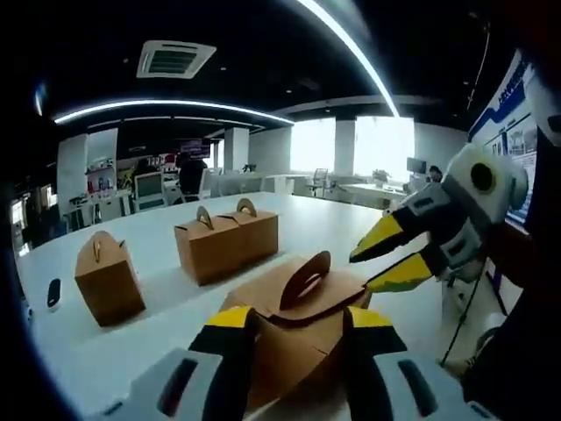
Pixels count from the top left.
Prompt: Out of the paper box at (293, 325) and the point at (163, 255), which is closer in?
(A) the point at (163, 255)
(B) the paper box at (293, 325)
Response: (B)

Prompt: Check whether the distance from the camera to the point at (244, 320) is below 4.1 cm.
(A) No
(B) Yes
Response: (A)

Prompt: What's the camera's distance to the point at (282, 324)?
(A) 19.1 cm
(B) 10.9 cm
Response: (B)

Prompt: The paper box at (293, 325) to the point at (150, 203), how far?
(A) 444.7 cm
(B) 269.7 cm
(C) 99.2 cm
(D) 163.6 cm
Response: (B)

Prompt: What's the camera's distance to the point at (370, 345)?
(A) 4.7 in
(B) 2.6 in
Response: (B)

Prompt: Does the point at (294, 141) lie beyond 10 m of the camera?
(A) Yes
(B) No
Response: (B)

